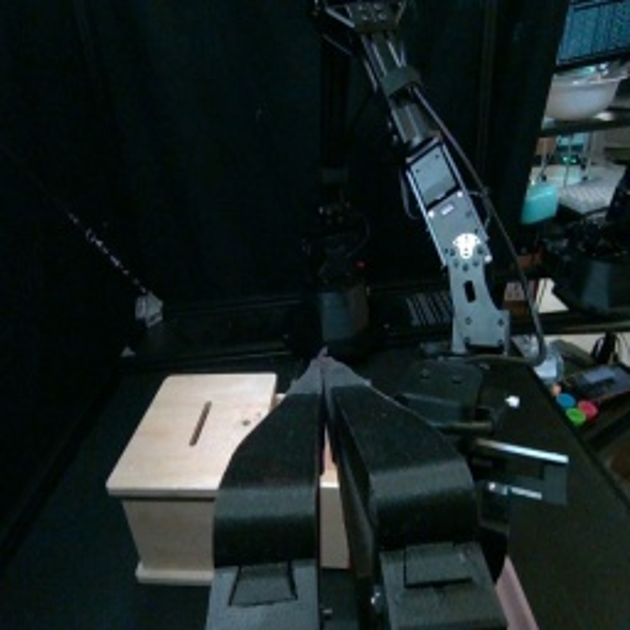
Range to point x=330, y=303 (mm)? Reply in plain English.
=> It's 647 millimetres away.
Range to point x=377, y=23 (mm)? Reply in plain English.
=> It's 471 millimetres away.
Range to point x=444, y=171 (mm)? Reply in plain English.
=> It's 411 millimetres away.
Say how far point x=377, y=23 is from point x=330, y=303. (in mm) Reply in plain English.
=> Roughly 313 millimetres.
